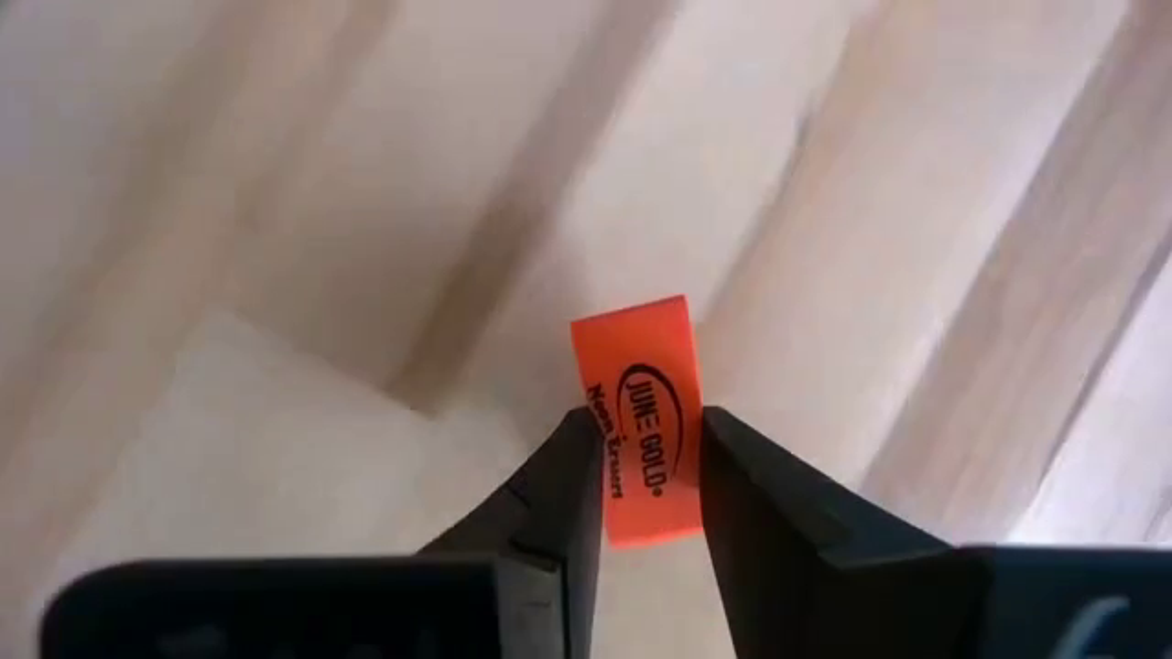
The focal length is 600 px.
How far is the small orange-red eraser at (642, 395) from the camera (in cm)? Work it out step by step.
True span: about 4.1 cm
Endpoints: (627, 307), (668, 540)
Span in the image = sqrt((668 - 627)^2 + (540 - 307)^2) = 237 px
Depth = focal length * true span / span in the image = 600 * 4.1 / 237 = 10.4 cm
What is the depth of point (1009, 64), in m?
0.131
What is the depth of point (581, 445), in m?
0.088
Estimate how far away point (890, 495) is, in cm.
13.6
